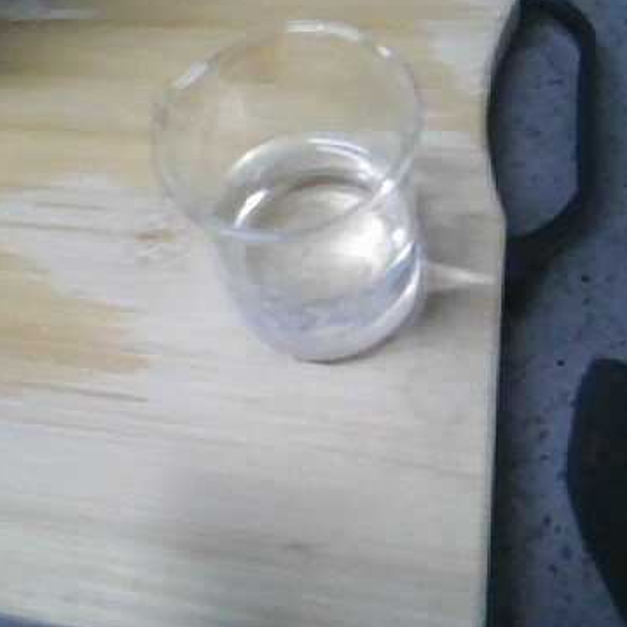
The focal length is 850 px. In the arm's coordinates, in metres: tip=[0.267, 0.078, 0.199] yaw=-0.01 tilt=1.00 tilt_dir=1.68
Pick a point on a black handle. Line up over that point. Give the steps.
Black handle: at (531, 248)
Going straight down, the gripper lands at: (350, 545)
Gap right in the picture ≈ 0.047 m
Gap up in the picture ≈ 0.064 m
Picture right, in the arm's axes = (cos(yaw), sin(yaw)) = (cos(-0.01), sin(-0.01)) = (1.000, -0.010)
Picture up, in the arm's axes = (-sin(yaw), cos(yaw)) = (0.010, 1.000)
Move = gap right × picture right + gap up × picture up = 0.047 × (1.000, -0.010) + 0.064 × (0.010, 1.000) = (0.048, 0.064) m
Target = tip + move = (0.267, 0.078) + (0.048, 0.064) = (0.315, 0.142) m
Length of the move = √(0.048² + 0.064²) = 0.080 m
Lined up to begin with (within 0.02 m)? 0.080 ≥ 0.02, so no
